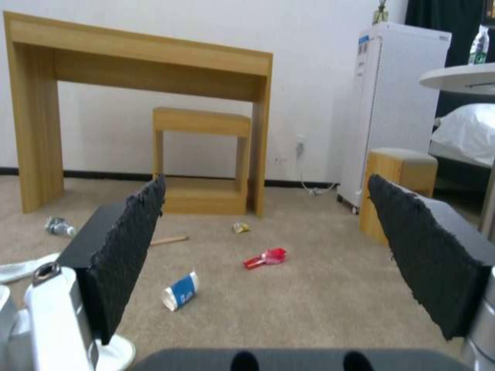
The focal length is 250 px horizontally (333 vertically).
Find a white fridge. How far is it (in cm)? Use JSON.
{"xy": [396, 102], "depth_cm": 175.9}
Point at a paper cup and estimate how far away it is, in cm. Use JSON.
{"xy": [180, 292], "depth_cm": 88.1}
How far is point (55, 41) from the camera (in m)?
1.267
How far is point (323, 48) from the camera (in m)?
2.200
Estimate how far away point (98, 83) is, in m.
1.643
